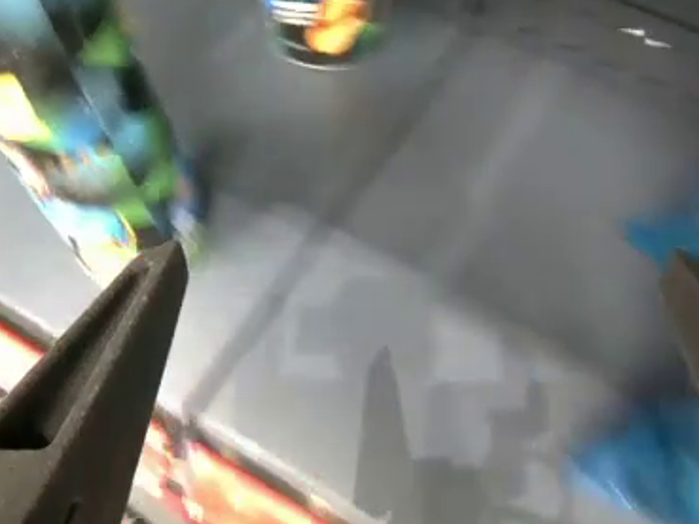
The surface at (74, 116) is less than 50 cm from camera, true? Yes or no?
yes

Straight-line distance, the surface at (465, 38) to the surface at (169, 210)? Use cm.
23.6 cm

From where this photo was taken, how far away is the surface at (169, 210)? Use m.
0.278 m

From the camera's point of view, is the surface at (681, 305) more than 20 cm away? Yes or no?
no

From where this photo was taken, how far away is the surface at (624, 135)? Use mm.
371 mm

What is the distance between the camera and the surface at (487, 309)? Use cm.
31.3 cm

